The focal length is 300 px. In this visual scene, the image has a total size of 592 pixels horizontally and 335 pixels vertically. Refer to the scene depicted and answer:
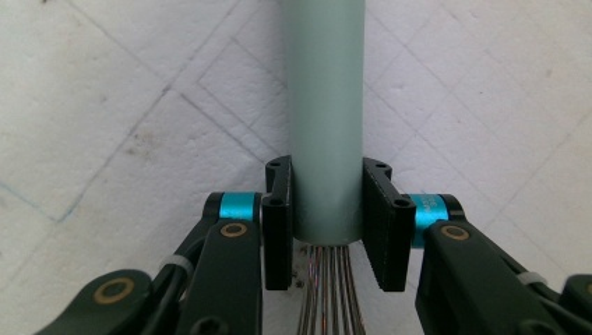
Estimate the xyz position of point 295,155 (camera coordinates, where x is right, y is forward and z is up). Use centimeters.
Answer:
(0.0, 8.6, 0.3)

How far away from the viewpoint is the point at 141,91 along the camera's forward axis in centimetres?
10.4

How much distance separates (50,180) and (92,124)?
0.081 feet

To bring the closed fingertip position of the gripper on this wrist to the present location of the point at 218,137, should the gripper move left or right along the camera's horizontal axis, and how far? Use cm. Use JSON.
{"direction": "left", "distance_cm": 3.7}

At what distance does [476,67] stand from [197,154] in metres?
0.107

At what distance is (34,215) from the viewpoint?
105 millimetres

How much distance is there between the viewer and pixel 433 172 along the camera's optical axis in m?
0.114

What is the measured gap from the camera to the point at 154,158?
10.6 centimetres

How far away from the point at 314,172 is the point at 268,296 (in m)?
0.059

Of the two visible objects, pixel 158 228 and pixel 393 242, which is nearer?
pixel 393 242

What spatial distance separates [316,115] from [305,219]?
2.9 centimetres

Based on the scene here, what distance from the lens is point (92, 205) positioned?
10.6 centimetres

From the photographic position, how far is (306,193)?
8.4cm

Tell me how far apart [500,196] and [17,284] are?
18.1 cm

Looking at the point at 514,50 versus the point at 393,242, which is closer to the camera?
the point at 393,242

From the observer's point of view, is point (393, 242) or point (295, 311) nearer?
point (393, 242)

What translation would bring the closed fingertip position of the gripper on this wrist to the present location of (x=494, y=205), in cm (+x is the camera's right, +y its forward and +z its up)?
(6.8, 0.4, -0.7)

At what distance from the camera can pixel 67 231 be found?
0.107 m

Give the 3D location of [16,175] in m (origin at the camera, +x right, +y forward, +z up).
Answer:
(-0.096, 0.103, -0.003)

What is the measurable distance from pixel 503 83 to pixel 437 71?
1.02 inches

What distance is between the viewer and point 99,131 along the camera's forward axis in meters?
0.104

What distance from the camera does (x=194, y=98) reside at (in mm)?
105

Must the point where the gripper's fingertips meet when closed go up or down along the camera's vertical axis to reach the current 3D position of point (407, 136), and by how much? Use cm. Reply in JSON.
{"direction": "up", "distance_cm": 1.9}

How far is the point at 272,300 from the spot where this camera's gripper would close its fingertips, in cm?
4.7

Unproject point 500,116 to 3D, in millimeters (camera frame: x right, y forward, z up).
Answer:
(77, 114, 19)
